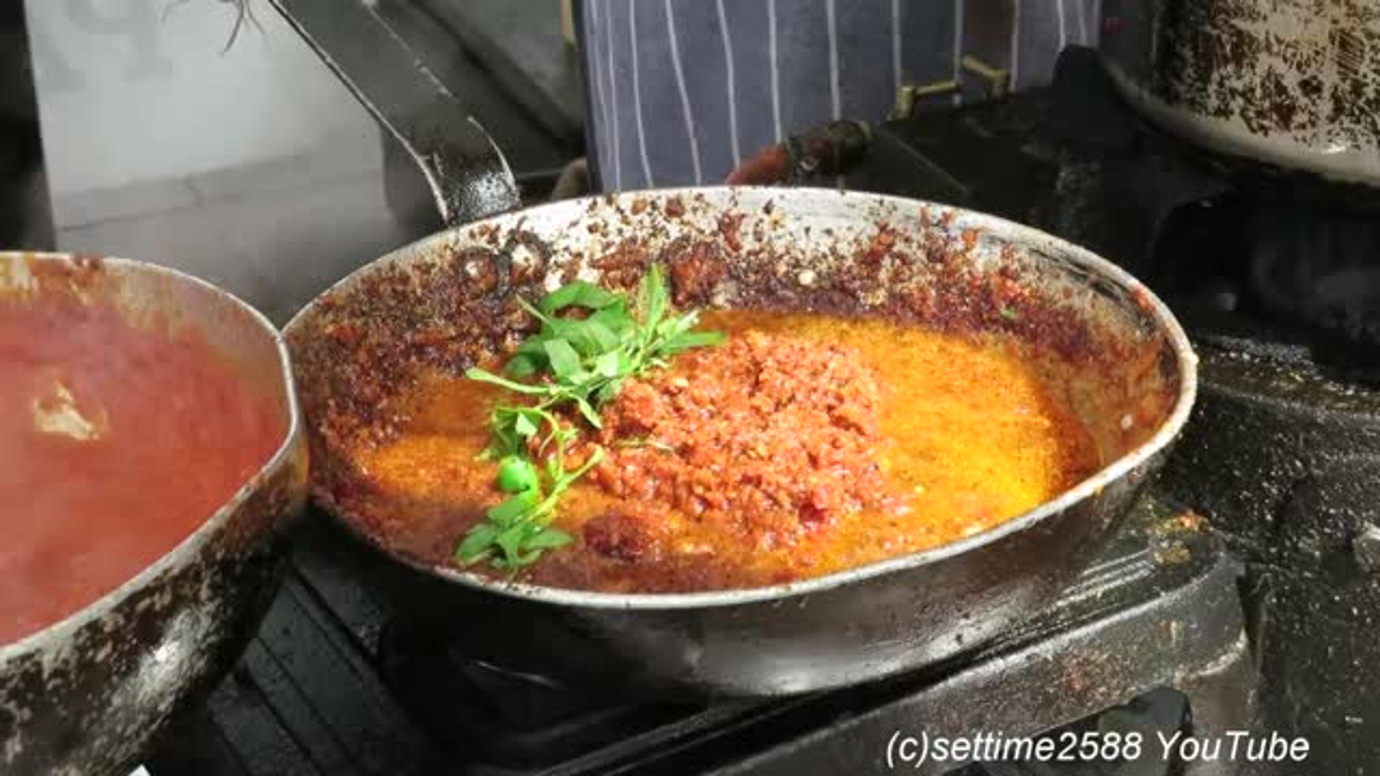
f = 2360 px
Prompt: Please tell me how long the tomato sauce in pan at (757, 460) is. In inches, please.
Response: Best guess, 11.0 in.

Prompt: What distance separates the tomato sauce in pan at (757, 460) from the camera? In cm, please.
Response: Maybe 86.3 cm.

